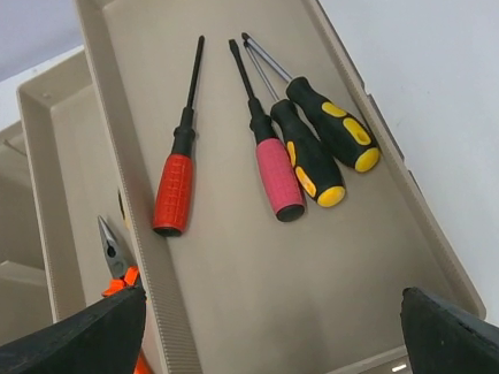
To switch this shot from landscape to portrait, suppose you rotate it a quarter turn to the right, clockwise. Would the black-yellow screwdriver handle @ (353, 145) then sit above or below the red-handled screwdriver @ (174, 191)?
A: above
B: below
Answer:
B
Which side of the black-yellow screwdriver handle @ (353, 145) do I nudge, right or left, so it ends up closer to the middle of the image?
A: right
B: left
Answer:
A
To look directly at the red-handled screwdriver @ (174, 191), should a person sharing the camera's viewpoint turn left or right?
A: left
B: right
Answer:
A
